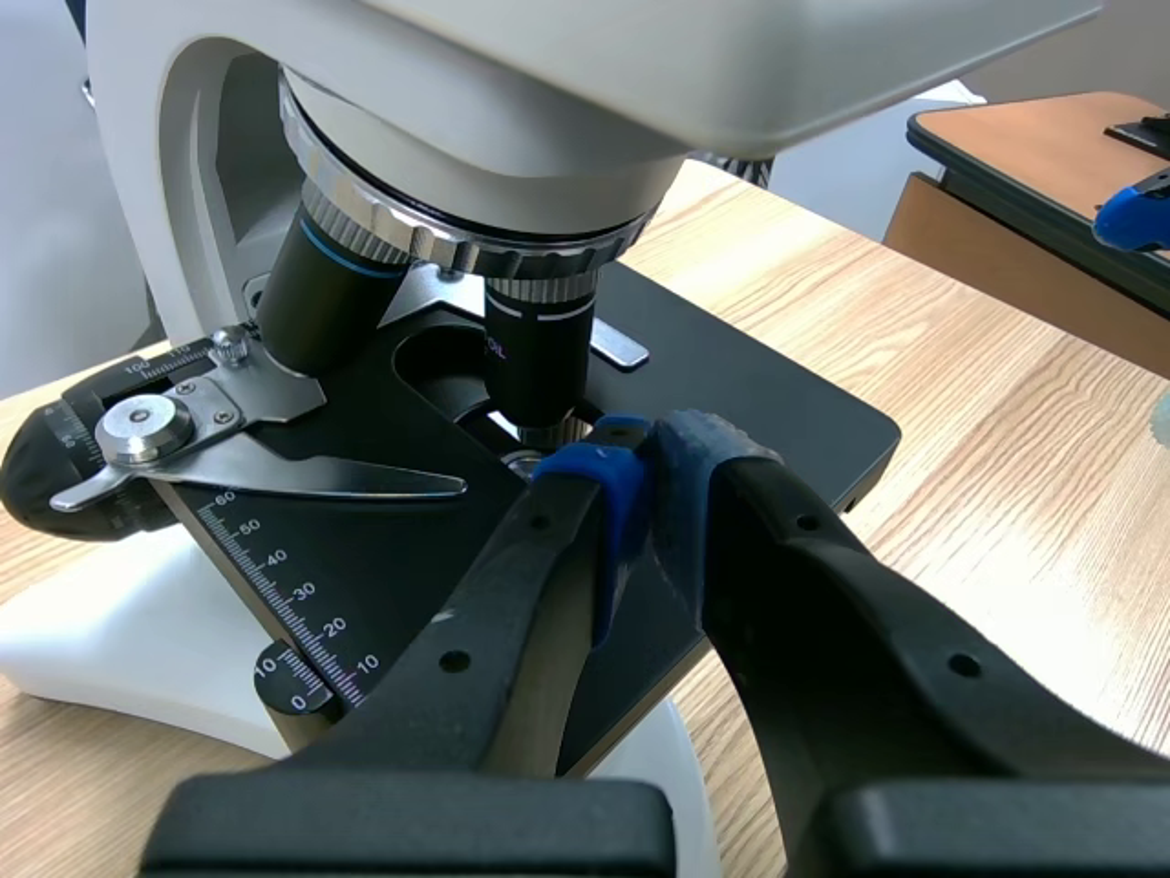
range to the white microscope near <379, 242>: 12.4 cm
